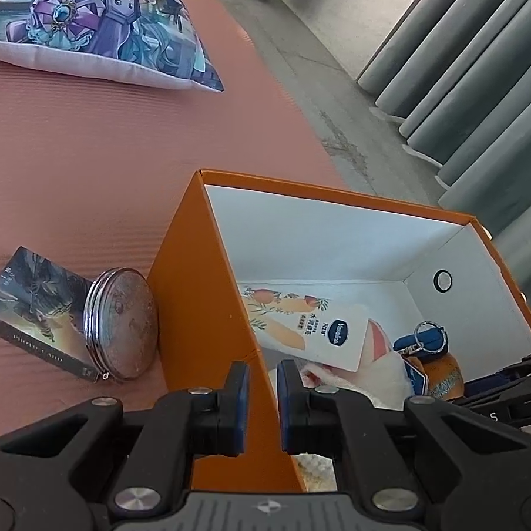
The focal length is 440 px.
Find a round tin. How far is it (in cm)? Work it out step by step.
Location: (122, 324)
Endpoints: (120, 268), (120, 380)
Size in pixels = 380 - 268 = 112 px
Real size ≈ 6.6 cm
Distance from the camera = focal length × real size / size in pixels = 440 × 6.6 / 112 = 25.9 cm
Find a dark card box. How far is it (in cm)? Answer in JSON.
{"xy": [37, 304], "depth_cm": 24.4}
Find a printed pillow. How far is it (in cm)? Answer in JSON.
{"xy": [65, 16], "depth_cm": 33.7}
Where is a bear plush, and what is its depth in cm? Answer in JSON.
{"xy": [437, 375], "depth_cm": 30.6}
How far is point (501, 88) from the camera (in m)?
0.616
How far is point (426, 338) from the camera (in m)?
0.316
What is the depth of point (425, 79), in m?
0.709
